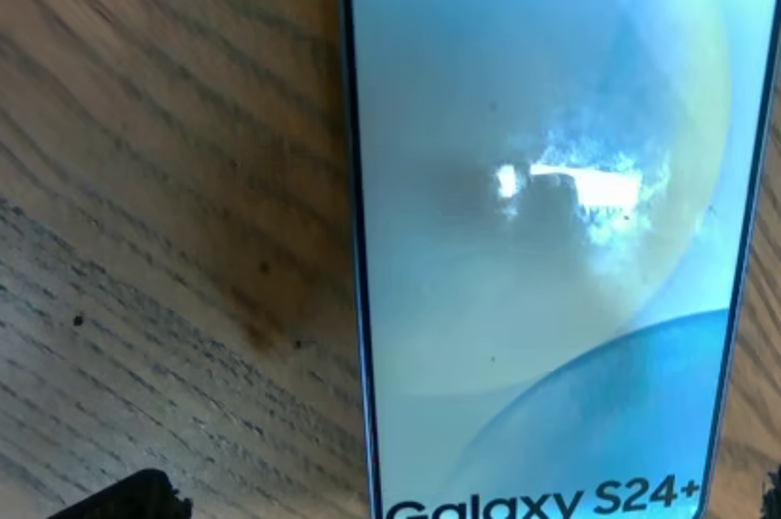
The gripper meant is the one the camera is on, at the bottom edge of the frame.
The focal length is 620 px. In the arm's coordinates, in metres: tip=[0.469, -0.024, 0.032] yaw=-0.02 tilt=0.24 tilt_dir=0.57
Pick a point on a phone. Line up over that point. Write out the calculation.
Phone: pixel (560, 67)
Spot straight below the gripper: (445, 410)
Error right in the picture ≈ 0.020 m
Error up in the picture ≈ 0.064 m
Picture right, in the arm's axes = (cos(yaw), sin(yaw)) = (cos(-0.02), sin(-0.02)) = (1.000, -0.020)
Picture up, in the arm's axes = (-sin(yaw), cos(yaw)) = (0.020, 1.000)
Move = error right × picture right + error up × picture up = 0.020 × (1.000, -0.020) + 0.064 × (0.020, 1.000) = (0.021, 0.064) m
Target = tip + move = (0.469, -0.024) + (0.021, 0.064) = (0.490, 0.040) m
Length of the move = √(0.021² + 0.064²) = 0.067 m
Lined up before moving (within 0.02 m)? 0.067 ≥ 0.02, so no
